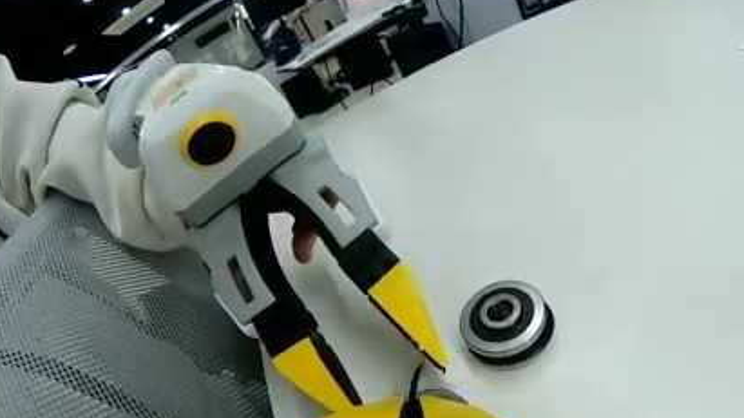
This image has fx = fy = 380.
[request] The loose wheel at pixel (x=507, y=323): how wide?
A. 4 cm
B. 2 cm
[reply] A.
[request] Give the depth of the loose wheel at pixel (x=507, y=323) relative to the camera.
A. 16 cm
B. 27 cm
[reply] A.
